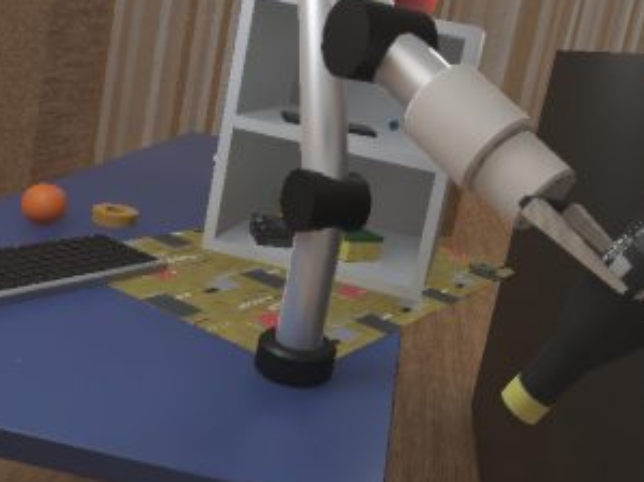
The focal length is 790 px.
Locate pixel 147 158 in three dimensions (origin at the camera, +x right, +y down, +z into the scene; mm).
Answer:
(-378, -183, 1744)

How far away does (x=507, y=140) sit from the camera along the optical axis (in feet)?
1.73

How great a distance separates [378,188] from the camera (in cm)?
142.6

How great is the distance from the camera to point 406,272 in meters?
1.21

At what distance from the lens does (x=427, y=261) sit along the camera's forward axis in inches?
44.31

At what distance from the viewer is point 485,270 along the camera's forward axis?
4.380 feet

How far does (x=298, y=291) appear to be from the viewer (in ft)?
2.63

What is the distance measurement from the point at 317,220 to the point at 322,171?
0.05 metres

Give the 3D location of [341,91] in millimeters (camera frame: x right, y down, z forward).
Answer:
(20, -150, 786)

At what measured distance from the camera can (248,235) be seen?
48.92 inches

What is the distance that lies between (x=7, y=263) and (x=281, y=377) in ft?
1.22

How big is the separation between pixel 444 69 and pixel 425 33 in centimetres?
5.9

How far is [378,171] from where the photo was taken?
141.9cm

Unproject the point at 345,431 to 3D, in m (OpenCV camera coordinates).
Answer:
(0.023, 0.175, 0.748)

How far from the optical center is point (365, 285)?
115.4 centimetres
